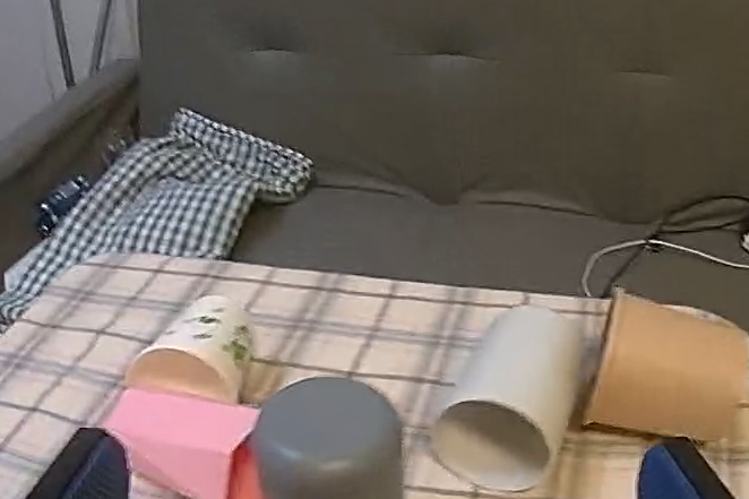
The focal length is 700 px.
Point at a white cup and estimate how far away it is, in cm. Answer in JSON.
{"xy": [508, 397], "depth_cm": 35.4}
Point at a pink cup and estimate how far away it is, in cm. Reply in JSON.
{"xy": [192, 435], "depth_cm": 34.9}
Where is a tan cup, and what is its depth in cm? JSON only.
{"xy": [664, 379], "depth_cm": 37.0}
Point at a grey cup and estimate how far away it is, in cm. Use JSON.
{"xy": [330, 483], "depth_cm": 27.9}
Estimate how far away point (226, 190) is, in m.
1.005
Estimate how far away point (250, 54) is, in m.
1.116
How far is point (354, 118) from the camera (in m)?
1.101
